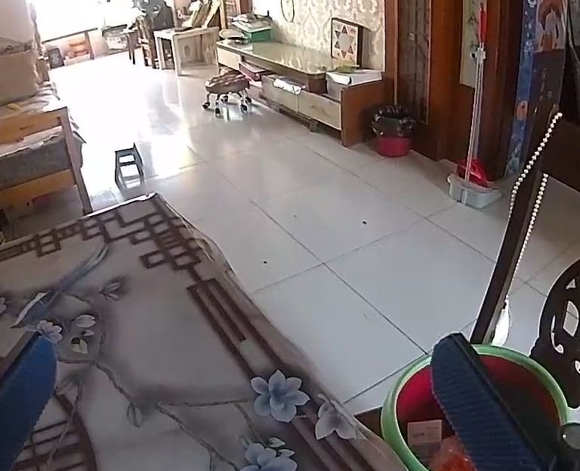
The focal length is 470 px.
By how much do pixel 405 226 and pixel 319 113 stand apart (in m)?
1.19

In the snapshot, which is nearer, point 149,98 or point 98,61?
point 149,98

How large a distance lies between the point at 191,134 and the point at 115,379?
2.81 m

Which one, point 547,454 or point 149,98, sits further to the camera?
point 149,98

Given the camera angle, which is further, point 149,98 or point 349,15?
point 149,98

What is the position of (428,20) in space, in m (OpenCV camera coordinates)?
(0.778, -1.150, 2.252)

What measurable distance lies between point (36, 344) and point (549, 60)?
113.73 inches

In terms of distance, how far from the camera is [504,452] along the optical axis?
7.8 centimetres

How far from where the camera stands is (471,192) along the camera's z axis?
2.14 meters

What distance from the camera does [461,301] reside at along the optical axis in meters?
1.63

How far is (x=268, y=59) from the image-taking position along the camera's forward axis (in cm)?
325.8

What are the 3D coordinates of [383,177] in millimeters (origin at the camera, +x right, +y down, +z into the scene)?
(501, -303, 2437)

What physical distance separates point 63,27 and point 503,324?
5678mm

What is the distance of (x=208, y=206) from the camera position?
2.28m

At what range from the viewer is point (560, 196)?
219.0 centimetres

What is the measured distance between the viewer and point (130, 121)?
338.9 cm

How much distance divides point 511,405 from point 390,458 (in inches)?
14.23

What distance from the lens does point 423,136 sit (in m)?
2.60

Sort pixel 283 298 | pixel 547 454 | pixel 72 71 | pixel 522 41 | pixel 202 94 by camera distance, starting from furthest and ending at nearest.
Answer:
pixel 72 71 > pixel 202 94 > pixel 522 41 > pixel 283 298 > pixel 547 454

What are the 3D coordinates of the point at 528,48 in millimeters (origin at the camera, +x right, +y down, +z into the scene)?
(1275, -946, 2063)

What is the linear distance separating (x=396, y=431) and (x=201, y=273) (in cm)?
33.1

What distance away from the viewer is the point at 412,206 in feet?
7.17

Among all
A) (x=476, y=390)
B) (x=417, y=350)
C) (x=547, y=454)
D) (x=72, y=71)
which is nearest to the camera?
(x=547, y=454)
